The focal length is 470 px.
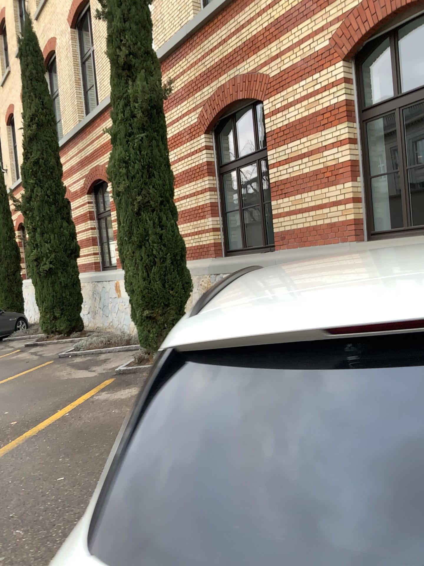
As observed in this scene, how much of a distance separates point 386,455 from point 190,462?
31cm

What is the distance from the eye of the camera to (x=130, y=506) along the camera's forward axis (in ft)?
2.59

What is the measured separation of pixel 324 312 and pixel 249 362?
0.55 ft

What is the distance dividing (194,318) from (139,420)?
25cm

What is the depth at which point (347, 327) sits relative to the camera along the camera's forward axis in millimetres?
772

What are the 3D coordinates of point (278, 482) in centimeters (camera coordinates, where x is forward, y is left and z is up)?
(70, -10, -30)

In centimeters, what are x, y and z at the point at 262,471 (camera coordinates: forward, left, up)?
(72, -8, -30)

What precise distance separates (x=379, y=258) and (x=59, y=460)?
144 inches

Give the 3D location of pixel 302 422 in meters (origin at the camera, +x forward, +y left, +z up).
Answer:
(0.75, -0.14, -0.23)

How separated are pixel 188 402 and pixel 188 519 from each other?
0.21 metres

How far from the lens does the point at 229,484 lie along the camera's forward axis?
73cm

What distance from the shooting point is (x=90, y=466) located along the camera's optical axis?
12.4 feet

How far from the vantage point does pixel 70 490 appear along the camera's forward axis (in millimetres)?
3418

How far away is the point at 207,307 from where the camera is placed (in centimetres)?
115

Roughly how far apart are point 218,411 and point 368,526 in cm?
30

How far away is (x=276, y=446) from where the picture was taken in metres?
0.74

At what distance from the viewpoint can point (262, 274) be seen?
1433mm

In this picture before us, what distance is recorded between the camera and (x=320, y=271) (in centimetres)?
121
